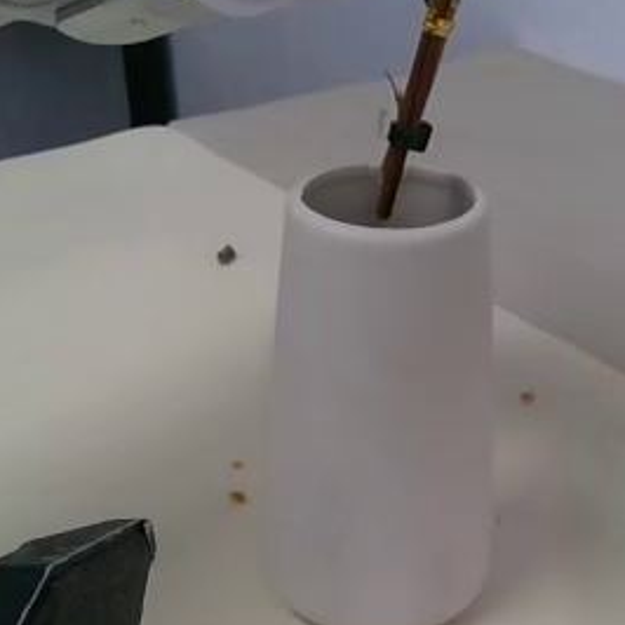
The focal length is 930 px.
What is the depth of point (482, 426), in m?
0.282
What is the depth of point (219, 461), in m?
0.379
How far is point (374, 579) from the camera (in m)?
0.285
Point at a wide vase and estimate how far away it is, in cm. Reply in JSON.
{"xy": [381, 410], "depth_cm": 25.5}
